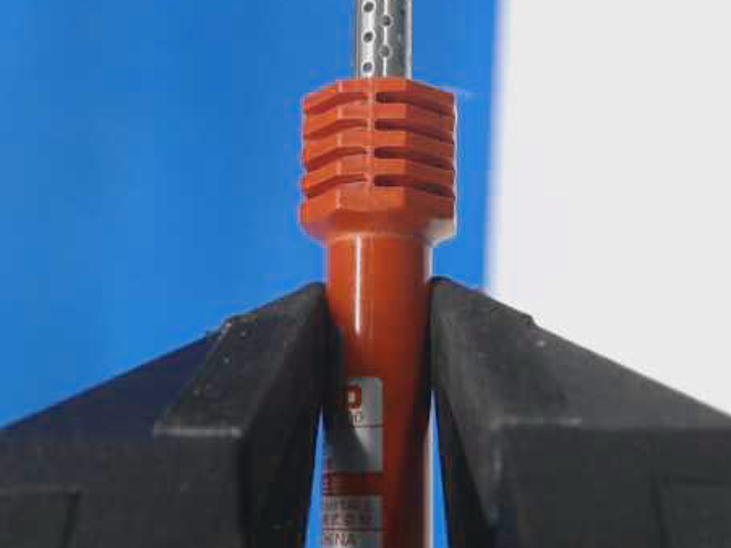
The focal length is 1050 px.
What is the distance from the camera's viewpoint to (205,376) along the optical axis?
10.2 centimetres

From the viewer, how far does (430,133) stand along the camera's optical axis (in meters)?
0.155

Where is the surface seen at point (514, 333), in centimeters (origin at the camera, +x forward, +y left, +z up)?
(11.9, -1.7, -0.7)

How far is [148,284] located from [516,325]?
0.217 metres

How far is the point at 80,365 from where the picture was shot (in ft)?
1.051

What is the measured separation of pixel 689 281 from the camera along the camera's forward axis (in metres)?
0.300

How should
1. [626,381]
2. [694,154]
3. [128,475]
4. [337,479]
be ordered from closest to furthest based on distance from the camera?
[128,475] → [626,381] → [337,479] → [694,154]

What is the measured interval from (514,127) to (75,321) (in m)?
0.147

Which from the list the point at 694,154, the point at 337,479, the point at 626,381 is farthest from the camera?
the point at 694,154

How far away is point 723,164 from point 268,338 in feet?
0.739

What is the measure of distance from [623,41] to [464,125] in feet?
0.182

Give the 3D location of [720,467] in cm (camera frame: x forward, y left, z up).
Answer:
(7.8, -2.6, -1.4)

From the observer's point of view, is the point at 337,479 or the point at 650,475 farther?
the point at 337,479

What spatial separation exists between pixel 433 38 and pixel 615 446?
26.7 cm

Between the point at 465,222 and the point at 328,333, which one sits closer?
the point at 328,333

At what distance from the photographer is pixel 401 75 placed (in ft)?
0.517

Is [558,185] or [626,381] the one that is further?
[558,185]

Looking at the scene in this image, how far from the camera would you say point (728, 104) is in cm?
31.2

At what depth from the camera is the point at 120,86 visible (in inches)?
13.56

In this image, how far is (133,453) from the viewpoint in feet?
0.261

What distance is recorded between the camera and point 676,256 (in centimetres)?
30.3

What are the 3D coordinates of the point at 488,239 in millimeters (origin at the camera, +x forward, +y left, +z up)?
(312, -37, 10)
